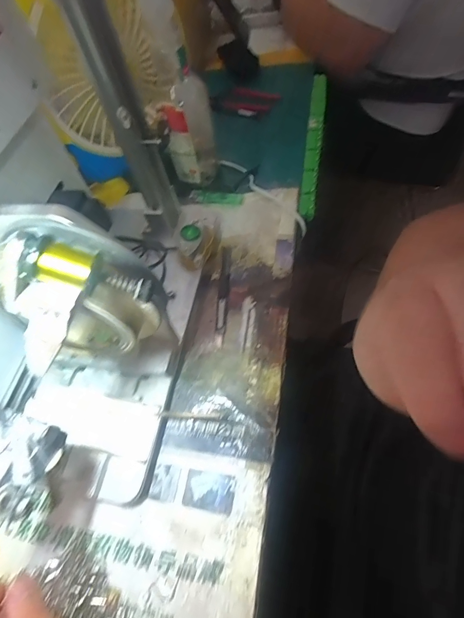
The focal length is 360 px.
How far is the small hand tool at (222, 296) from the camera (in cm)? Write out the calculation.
Edges: (226, 247), (219, 346)
Actual span across the view ≈ 11.9 cm
Span in pixels = √((226 - 219)² + (346 - 247)²) = 99 px
Distance from the camera = focal length × actual span / span in pixels = 360 × 11.9 / 99 = 43.3 cm
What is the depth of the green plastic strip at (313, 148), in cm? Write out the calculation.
Edges: (321, 73), (305, 219)
Actual span across the view ≈ 22.4 cm
Span in pixels = √((321 - 305)² + (219 - 73)²) = 147 px
Distance from the camera = focal length × actual span / span in pixels = 360 × 22.4 / 147 = 54.9 cm
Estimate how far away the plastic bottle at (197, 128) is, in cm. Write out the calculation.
Edges: (189, 73), (200, 185)
Actual span across the view ≈ 15.5 cm
Span in pixels = √((200 - 189)² + (185 - 73)²) = 113 px
Distance from the camera = focal length × actual span / span in pixels = 360 × 15.5 / 113 = 49.4 cm
